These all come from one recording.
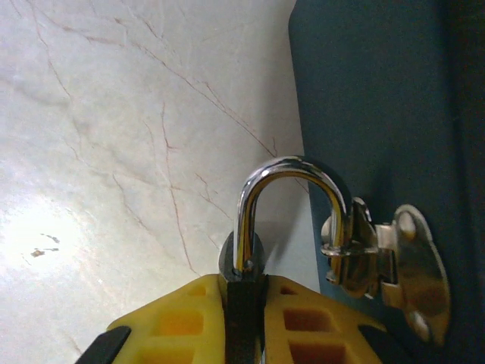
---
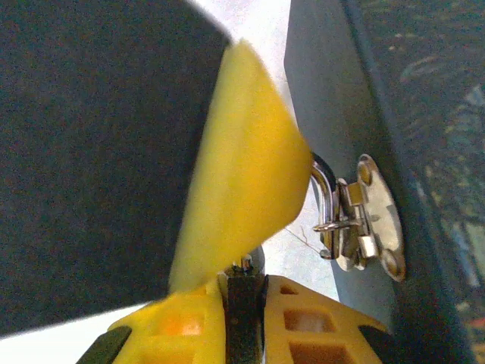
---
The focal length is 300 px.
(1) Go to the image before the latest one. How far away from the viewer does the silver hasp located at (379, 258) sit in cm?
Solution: 6.4 centimetres
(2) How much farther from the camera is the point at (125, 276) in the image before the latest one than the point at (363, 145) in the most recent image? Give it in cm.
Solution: 3.6 centimetres
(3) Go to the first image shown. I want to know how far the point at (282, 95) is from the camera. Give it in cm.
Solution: 11.1 centimetres
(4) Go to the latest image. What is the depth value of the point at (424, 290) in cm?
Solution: 5.8 centimetres
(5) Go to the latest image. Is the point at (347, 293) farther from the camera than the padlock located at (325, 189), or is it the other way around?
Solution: the point at (347, 293)
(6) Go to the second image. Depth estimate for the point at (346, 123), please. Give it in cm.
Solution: 8.2 centimetres
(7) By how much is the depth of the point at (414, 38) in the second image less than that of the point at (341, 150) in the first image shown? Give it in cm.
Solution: 2.3 centimetres
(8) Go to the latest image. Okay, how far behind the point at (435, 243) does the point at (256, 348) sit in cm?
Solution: 2.2 centimetres
